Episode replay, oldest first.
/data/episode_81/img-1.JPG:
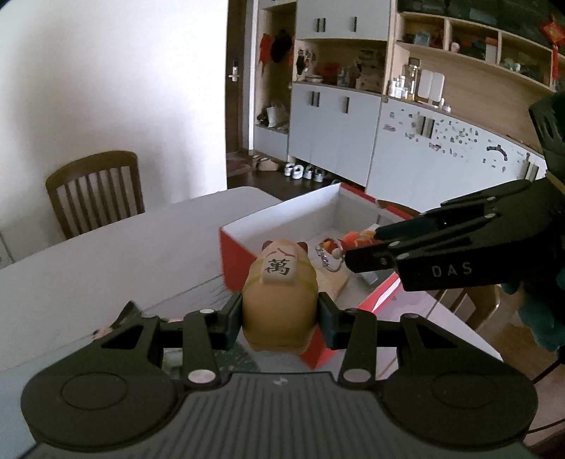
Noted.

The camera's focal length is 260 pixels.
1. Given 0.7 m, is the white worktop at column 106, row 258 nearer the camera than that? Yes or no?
yes
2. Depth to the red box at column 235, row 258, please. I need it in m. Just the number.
0.352
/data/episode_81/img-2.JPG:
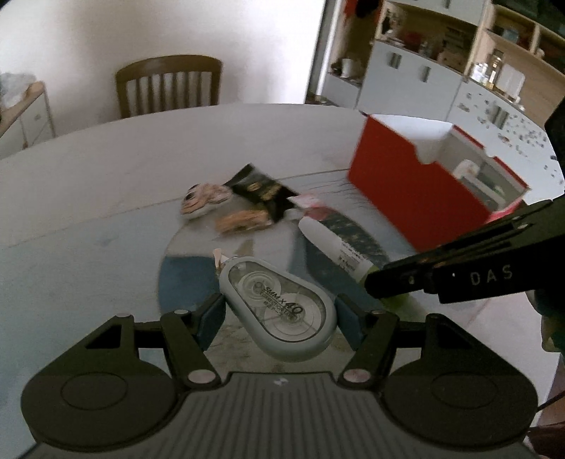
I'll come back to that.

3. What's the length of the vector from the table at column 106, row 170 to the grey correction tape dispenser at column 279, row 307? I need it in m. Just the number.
0.342
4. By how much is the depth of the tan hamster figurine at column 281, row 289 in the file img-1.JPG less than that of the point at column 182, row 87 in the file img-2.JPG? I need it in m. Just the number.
0.821
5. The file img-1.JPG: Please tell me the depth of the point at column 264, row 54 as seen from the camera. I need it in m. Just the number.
2.485
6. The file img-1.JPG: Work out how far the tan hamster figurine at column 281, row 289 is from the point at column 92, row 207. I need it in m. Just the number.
1.210
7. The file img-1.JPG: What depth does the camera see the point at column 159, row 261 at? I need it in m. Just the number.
0.451
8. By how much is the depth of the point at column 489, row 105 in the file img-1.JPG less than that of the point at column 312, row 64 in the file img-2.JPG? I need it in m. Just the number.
1.382
